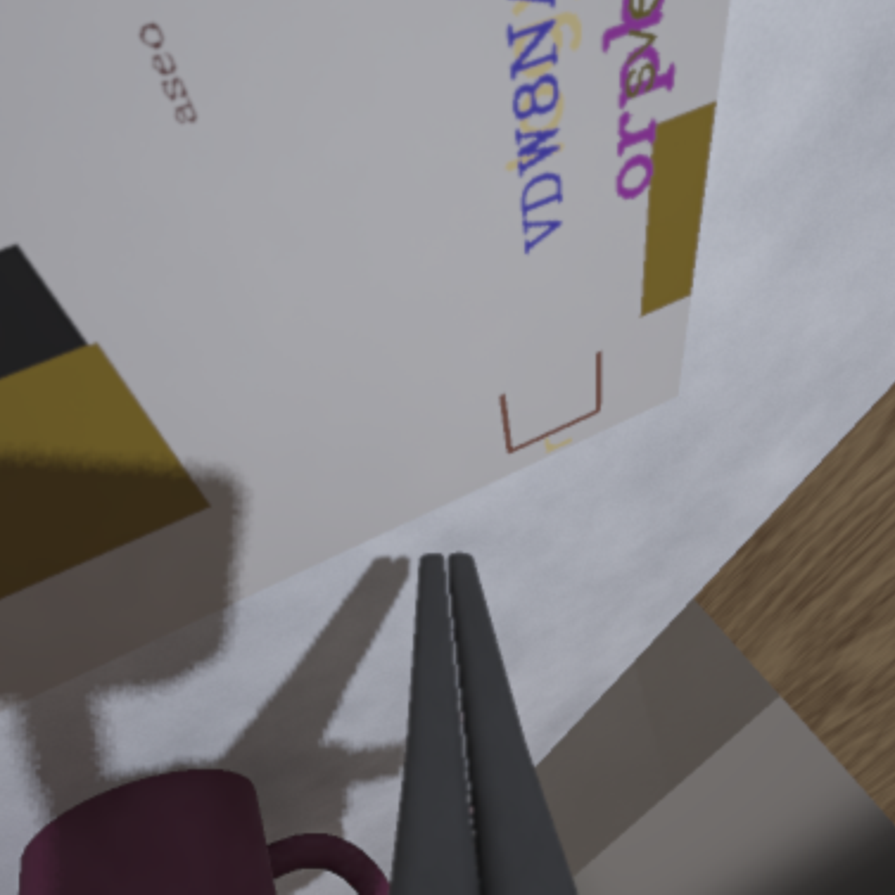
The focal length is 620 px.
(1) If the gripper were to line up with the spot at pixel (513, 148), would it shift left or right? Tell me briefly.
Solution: Right, no doubt.
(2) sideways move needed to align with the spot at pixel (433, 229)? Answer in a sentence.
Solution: It's 0.3 cm to the left.
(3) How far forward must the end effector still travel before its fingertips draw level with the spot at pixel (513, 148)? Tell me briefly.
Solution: 1.5 cm.
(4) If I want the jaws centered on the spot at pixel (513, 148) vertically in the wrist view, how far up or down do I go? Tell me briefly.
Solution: Approximately 7.7 cm up.
